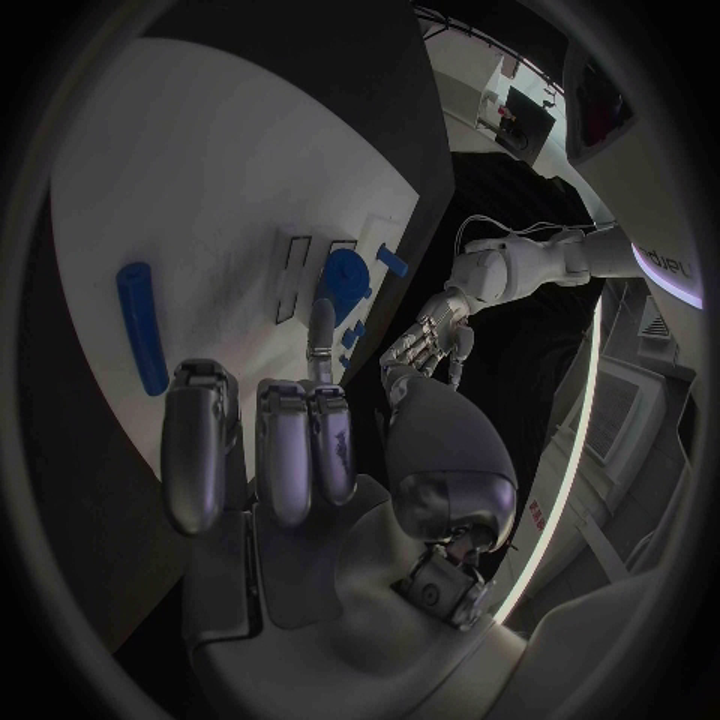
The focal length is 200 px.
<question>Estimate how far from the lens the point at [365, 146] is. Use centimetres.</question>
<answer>12.6 centimetres</answer>
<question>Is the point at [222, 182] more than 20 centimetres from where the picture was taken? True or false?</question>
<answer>False</answer>
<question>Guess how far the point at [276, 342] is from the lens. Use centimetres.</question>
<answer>17.0 centimetres</answer>
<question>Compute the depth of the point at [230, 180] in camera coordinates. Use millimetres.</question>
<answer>67 millimetres</answer>
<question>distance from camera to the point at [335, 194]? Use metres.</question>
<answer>0.131 metres</answer>
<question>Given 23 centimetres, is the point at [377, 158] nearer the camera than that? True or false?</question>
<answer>True</answer>
